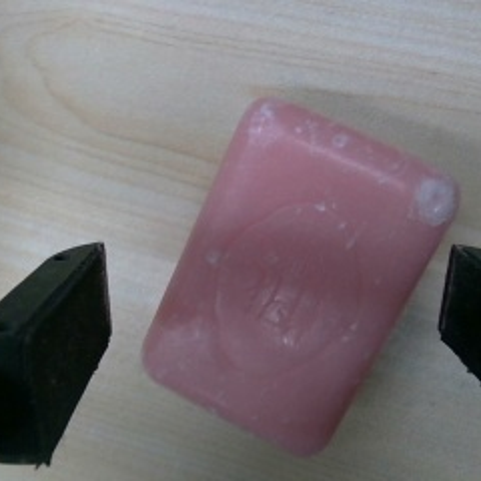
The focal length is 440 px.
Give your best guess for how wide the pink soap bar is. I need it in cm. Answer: 5.1 centimeters
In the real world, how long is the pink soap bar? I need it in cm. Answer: 7.6 centimeters
